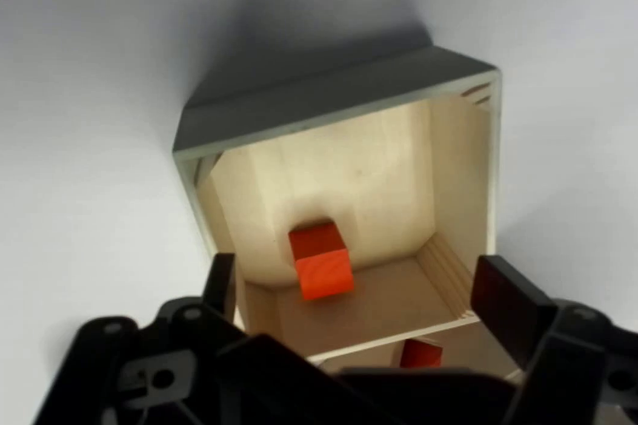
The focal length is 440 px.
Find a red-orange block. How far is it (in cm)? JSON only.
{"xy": [320, 253], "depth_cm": 24.7}
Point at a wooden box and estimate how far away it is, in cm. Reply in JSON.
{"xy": [352, 146], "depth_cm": 24.5}
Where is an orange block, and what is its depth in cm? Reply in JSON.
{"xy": [423, 355], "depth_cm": 27.4}
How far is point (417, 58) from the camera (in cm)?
20.8
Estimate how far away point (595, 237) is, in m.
0.301
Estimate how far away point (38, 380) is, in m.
0.305
